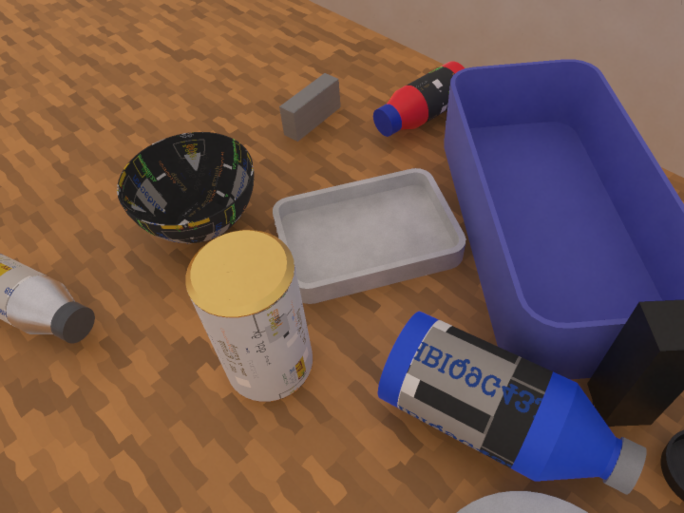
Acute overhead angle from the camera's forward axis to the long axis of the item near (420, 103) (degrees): 55°
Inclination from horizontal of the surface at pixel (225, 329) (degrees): 90°
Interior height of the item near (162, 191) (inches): 2.3 inches
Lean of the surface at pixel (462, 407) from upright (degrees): 42°
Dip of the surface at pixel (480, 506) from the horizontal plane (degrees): 22°
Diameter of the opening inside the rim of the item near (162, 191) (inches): 4.5 inches
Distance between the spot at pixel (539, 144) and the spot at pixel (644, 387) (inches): 11.7 inches
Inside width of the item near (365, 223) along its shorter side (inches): 3.8 inches
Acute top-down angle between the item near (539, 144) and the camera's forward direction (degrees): 1°
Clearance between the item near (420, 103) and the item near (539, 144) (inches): 0.7 inches
